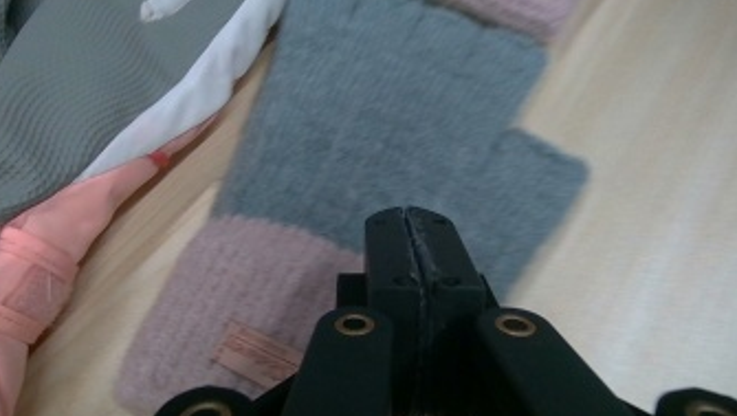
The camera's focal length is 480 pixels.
Prompt: Relative to the camera, is the spot at (579, 124) nearer than the spot at (313, 351)? Return a boolean.
Response: False

Prompt: hey which is further back, the spot at (346, 287) or the spot at (603, 86)
Tell me briefly.
Response: It would be the spot at (603, 86).

Prompt: Give the depth of the spot at (665, 137) relative to the camera. I need it in m. A rough figure will do. Tell me briefly.
Response: Roughly 0.16 meters.

Prompt: At what distance from the camera does the spot at (487, 337) appear (m)? A rough figure will do. Tell me briefly.
Response: I'd say 0.07 meters.

